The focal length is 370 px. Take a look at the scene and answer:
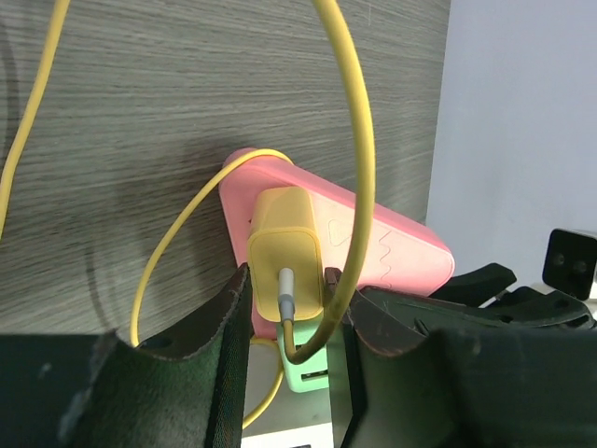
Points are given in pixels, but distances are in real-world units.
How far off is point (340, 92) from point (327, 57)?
2.8cm

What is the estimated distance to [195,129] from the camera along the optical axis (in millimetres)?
173

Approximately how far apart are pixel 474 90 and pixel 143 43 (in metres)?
0.415

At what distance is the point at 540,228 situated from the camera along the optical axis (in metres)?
0.443

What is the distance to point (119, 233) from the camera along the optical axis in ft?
0.508

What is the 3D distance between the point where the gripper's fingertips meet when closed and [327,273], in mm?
20

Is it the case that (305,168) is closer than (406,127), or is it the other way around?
(305,168)

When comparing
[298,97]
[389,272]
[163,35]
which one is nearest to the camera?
[163,35]

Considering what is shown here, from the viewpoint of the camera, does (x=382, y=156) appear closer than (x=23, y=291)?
No

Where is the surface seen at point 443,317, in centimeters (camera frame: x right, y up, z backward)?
(7.9, -5.0, -19.9)

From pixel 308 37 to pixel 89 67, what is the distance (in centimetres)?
13.4

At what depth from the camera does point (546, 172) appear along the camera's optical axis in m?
0.423

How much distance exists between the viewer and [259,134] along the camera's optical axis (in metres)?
0.207

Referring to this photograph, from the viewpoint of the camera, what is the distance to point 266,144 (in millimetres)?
213

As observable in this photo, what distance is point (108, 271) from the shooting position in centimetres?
15.5

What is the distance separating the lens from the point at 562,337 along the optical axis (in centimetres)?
3.4

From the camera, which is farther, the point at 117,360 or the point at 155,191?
the point at 155,191

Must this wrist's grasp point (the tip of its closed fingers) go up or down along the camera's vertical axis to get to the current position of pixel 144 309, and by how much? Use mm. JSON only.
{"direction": "down", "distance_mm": 21}

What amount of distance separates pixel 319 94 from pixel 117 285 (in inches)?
6.60

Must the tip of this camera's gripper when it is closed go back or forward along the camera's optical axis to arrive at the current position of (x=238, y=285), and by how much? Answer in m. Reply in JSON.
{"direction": "back", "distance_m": 0.031}

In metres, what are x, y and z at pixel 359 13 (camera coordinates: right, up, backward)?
(0.043, 0.151, -0.259)

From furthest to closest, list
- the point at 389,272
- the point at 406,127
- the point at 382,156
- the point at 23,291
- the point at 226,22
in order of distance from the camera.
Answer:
the point at 406,127 > the point at 382,156 > the point at 389,272 > the point at 226,22 > the point at 23,291

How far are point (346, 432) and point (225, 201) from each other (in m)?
0.121

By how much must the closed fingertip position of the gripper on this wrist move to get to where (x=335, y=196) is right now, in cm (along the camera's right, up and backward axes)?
(2.0, 3.2, -2.3)

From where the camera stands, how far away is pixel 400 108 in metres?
0.342

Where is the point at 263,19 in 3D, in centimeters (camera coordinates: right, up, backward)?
(-1.9, 10.9, -19.1)

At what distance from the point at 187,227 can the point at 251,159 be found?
0.047 meters
